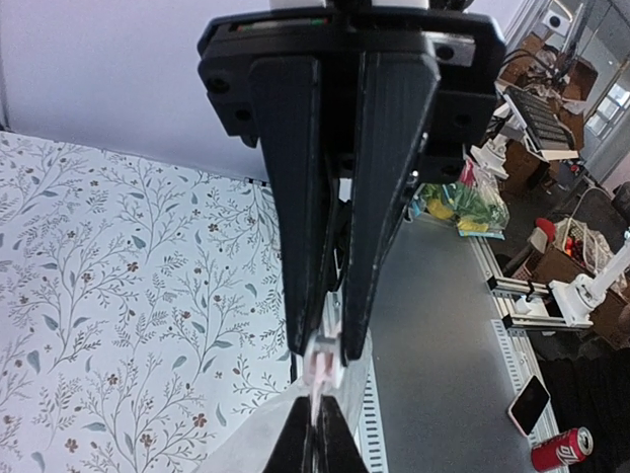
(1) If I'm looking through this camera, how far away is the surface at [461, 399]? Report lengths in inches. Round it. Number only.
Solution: 21
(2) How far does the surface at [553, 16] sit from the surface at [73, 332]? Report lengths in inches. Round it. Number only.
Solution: 38
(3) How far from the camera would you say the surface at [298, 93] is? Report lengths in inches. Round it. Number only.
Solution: 3
